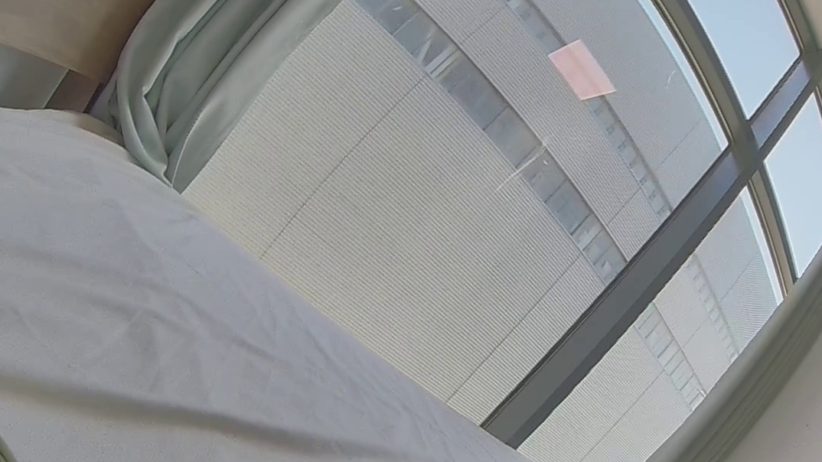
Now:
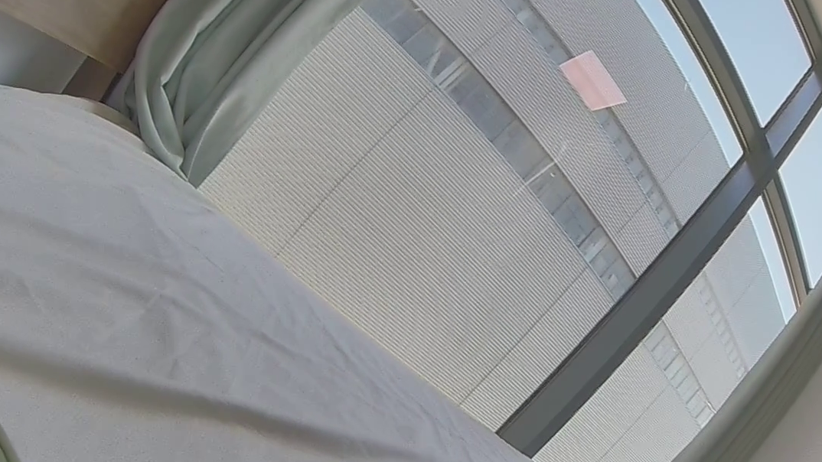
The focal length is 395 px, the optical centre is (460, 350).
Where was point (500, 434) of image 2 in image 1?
[488, 422]
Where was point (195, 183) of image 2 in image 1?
[180, 188]
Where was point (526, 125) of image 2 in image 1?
[512, 114]
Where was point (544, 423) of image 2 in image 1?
[535, 407]
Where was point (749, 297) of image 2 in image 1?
[743, 283]
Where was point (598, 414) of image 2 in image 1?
[589, 401]
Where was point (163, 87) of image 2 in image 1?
[145, 96]
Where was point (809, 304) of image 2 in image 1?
[797, 292]
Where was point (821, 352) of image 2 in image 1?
[816, 339]
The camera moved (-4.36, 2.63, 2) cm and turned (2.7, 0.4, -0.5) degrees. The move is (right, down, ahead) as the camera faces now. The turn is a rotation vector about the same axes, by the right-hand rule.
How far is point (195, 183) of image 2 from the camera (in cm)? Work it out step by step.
In image 1: (180, 188)
Lens distortion: too large to triangulate
Depth by eye ≈ 81.6 cm
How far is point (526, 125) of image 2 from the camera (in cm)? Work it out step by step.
In image 1: (512, 114)
Lens distortion: too large to triangulate
Depth by eye ≈ 109.5 cm
